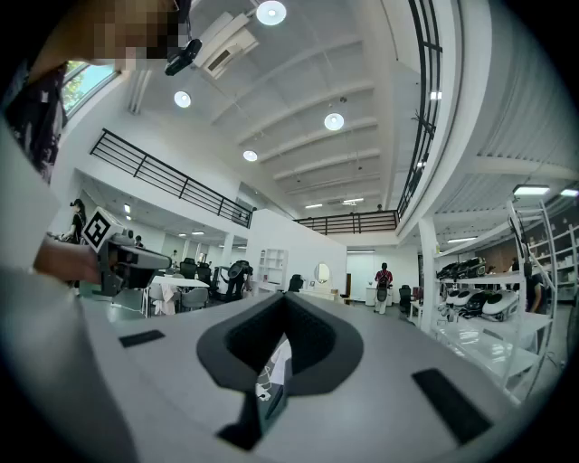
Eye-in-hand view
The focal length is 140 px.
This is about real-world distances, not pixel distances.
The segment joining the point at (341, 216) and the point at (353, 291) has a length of 11.1 feet.
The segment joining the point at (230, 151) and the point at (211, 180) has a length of 5.7 feet.
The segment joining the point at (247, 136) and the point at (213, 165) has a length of 6.1 feet.
